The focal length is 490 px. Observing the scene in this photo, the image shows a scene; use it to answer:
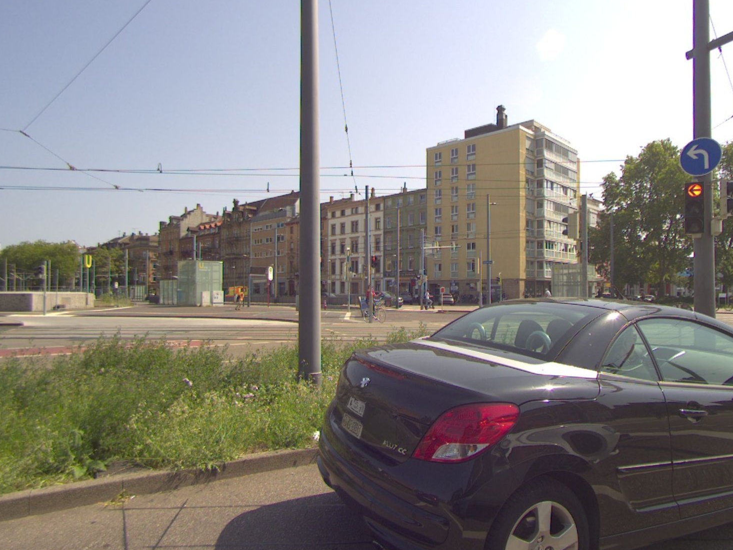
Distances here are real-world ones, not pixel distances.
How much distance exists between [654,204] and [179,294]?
54.1 meters

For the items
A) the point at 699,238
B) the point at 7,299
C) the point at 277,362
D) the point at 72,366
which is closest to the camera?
the point at 72,366

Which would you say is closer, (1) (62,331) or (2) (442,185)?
(1) (62,331)

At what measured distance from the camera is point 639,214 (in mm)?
60883

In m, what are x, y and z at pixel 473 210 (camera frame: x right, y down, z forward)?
(15.20, -8.70, 69.23)

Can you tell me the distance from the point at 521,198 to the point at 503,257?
8.05m

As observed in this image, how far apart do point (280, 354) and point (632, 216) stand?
62.6 metres

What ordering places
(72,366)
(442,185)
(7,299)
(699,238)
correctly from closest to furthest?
(72,366), (7,299), (699,238), (442,185)

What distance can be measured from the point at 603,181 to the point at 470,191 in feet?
58.7

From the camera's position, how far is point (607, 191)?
215 feet

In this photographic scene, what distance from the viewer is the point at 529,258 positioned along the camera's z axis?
67.7 meters

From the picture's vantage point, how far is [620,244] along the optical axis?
58.4 m

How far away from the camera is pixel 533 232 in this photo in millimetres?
67684

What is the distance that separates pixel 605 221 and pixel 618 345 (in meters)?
66.9

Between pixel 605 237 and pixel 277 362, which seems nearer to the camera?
pixel 277 362

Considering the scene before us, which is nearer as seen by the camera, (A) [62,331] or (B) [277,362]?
(B) [277,362]

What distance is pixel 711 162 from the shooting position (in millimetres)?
7826

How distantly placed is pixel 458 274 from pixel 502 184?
13528mm

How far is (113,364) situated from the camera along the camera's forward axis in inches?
246

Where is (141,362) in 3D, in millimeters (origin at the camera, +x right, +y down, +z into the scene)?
(-2846, 1067, 6329)

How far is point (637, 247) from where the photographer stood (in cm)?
6285

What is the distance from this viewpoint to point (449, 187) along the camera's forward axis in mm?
72577

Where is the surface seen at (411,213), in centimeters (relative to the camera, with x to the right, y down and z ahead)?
(717, -938, 7748)
